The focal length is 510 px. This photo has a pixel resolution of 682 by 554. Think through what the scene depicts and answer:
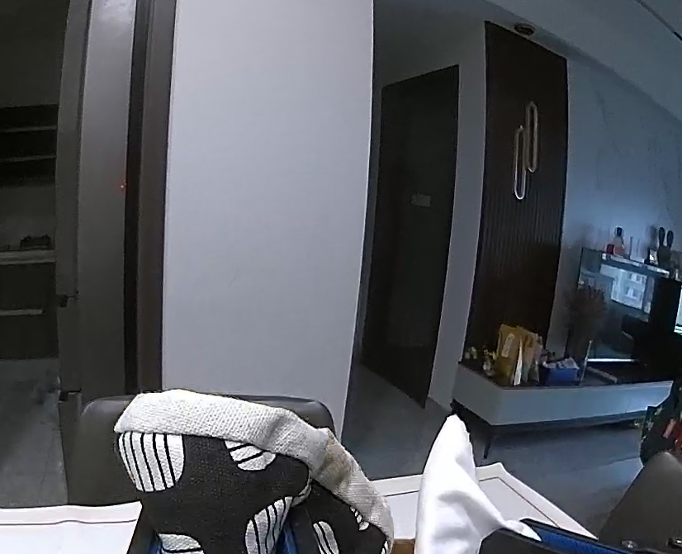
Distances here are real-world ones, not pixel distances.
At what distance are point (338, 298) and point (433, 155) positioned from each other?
185.0cm

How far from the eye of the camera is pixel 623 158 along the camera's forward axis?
10.033 ft

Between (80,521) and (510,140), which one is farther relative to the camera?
(510,140)

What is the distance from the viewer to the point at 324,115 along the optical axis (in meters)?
1.408

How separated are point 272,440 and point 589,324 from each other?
2.991m

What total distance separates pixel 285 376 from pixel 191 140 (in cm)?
72.4

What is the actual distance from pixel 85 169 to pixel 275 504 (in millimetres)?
1485

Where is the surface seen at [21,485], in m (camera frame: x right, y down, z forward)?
(-1.184, 0.752, 1.505)

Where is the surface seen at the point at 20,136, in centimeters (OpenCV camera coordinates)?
(-196.6, -102.7, 273.8)

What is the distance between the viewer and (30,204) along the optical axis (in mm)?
2885

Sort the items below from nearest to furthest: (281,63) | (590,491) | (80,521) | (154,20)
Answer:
1. (80,521)
2. (154,20)
3. (281,63)
4. (590,491)

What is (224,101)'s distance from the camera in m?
1.289

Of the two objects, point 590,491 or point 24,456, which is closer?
point 24,456

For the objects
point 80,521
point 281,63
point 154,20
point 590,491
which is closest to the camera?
point 80,521

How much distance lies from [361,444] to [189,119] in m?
1.722

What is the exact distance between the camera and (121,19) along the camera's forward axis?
50.52 inches

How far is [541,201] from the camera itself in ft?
9.020

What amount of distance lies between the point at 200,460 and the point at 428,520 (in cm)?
9.6

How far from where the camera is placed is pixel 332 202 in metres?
1.450

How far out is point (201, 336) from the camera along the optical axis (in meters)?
1.348

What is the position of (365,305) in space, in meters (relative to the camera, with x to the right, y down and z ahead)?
(0.180, 0.209, 3.772)

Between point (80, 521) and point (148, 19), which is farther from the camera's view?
point (148, 19)

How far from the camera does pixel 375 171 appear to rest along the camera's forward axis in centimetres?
369.8
